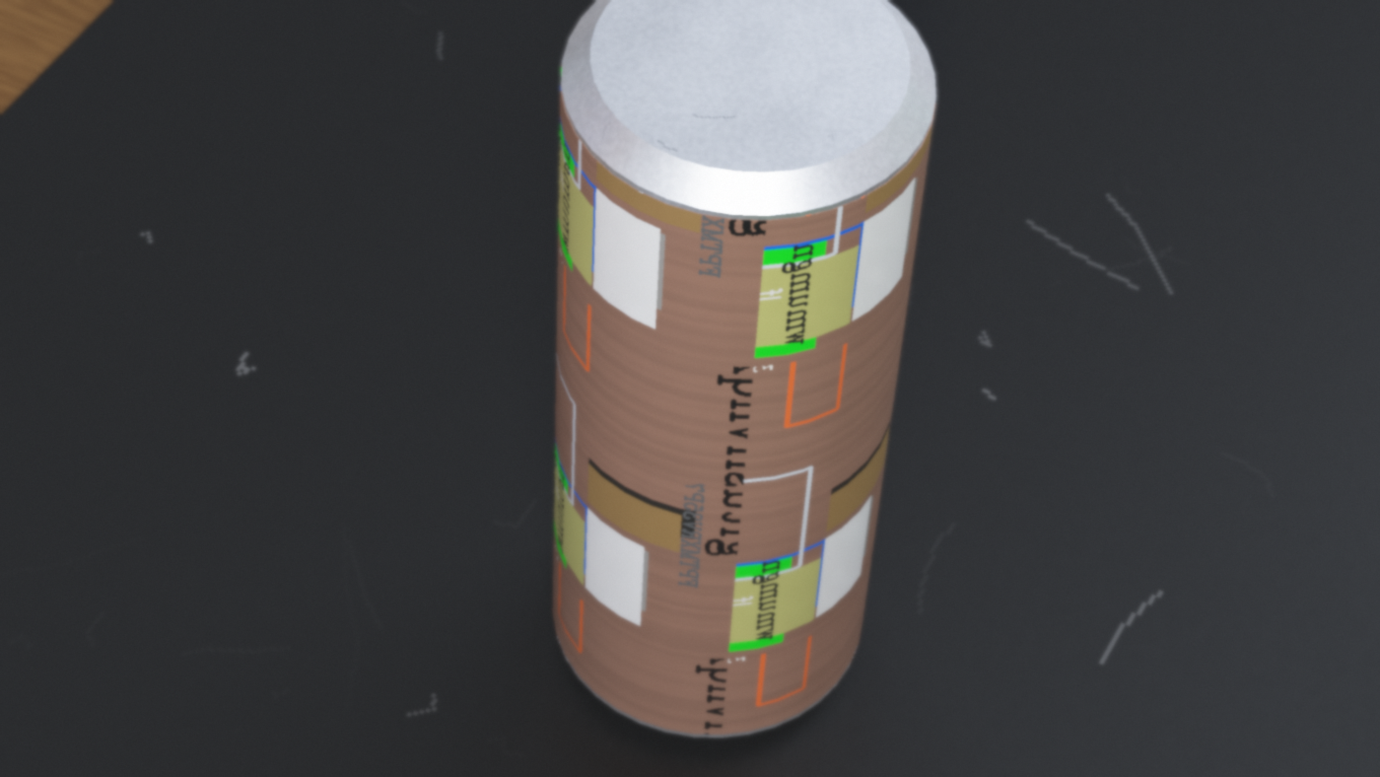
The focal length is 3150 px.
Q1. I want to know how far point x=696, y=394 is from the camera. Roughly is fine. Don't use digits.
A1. forty-six centimetres

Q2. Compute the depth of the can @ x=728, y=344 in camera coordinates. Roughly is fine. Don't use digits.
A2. forty-five centimetres

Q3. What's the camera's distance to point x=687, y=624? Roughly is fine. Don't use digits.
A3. fifty centimetres

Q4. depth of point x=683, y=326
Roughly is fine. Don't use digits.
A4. forty-five centimetres

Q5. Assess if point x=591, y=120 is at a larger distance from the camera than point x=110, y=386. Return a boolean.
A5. false

